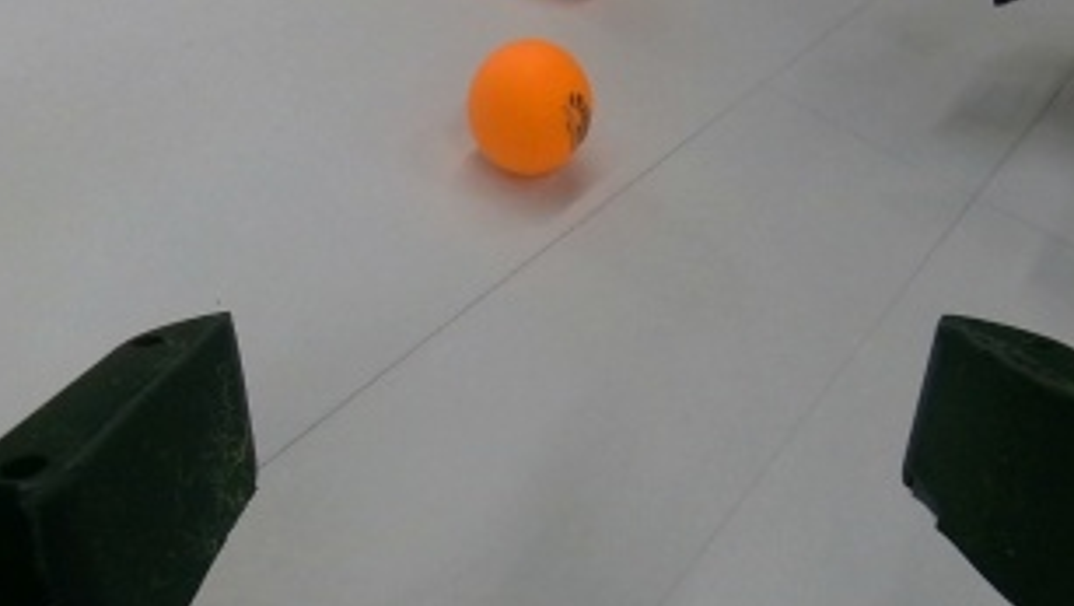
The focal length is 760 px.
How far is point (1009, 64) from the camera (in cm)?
33.9
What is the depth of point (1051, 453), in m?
0.076
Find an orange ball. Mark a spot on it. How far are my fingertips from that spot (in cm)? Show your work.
Where the fingertips would meet: at (564, 384), depth ≈ 10.8 cm
Orange ball: at (530, 103), depth ≈ 22.5 cm
Forward = object depth - fingertip depth = 22.5 - 10.8 = 11.7 cm
Right of the fingertips ≈ -0.5 cm
Down from the fingertips ≈ -8.8 cm
Total distance = √(forward² + right² + down²) = √(11.7² + (-0.5)² + (-8.8)²) = 14.6 cm
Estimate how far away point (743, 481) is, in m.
0.193
